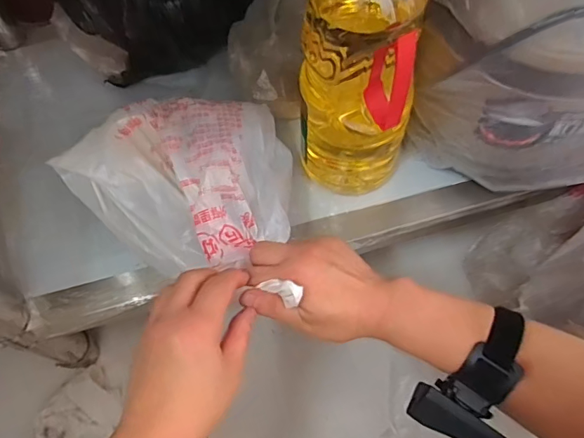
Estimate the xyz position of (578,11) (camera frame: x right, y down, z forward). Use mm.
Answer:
(195, -141, 316)

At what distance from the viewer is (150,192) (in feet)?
1.346

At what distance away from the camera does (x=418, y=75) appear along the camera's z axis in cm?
44.2

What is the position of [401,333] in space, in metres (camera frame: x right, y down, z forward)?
(0.086, 0.089, 0.363)

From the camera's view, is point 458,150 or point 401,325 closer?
point 401,325

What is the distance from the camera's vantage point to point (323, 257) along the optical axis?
15.01 inches

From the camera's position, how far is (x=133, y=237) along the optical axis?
0.440 metres

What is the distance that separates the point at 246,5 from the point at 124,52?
0.534 feet

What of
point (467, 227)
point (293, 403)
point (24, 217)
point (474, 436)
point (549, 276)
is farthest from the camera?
point (467, 227)

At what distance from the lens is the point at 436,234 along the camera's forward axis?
69.8 centimetres

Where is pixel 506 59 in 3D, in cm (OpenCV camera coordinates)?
(16.2, -12.1, 35.2)

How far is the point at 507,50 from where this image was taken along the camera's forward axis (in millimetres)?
345

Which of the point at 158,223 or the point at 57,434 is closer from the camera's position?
the point at 158,223

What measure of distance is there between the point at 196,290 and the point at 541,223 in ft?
1.537

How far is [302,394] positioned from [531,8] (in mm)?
480

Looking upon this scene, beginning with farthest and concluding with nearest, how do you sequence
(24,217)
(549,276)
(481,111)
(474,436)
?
1. (24,217)
2. (549,276)
3. (481,111)
4. (474,436)

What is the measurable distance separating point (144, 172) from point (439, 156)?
0.305m

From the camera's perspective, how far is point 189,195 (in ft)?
1.365

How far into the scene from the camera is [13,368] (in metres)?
0.642

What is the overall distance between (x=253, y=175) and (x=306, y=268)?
0.120 metres

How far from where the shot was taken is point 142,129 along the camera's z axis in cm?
43.7

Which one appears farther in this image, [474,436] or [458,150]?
[458,150]

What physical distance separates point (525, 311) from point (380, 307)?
199mm
